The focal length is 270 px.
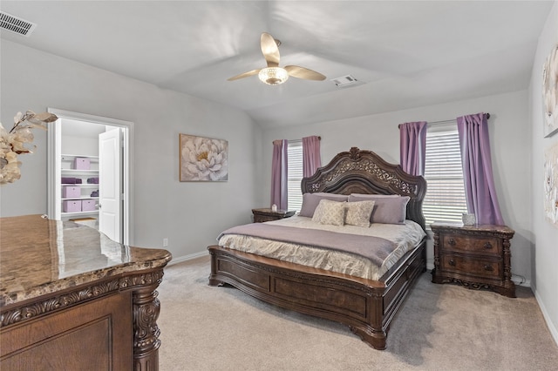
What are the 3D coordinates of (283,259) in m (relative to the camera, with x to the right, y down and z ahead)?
(0.05, 0.74, 2.72)

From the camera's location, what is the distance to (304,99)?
4.59 meters

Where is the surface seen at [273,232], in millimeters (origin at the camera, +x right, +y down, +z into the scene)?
(-63, 525, 2996)

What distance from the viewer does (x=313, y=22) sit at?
8.11ft

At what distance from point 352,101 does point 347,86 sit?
40 cm

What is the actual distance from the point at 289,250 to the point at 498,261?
2.42 m

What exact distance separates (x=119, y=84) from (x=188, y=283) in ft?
9.19

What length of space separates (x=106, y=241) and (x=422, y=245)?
3753 millimetres

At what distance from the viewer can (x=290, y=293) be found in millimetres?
2557

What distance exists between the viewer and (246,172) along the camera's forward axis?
556 centimetres

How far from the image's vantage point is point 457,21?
2.41 meters

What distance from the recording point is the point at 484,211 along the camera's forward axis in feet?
11.5

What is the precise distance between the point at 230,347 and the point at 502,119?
4.15 m

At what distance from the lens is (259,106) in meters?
5.10

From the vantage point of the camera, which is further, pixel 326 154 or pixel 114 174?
pixel 326 154

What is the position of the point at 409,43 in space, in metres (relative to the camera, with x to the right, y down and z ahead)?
(1.34, -1.45, 2.78)

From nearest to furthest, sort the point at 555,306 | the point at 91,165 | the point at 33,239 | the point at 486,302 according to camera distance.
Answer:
the point at 33,239
the point at 555,306
the point at 486,302
the point at 91,165

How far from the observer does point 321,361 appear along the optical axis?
6.30ft

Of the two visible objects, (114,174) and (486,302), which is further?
(114,174)

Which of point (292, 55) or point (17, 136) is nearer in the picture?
point (17, 136)

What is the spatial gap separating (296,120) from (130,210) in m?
3.22

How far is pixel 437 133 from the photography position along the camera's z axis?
3.98 metres

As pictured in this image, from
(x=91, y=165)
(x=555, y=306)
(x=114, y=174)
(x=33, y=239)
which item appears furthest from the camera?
(x=91, y=165)
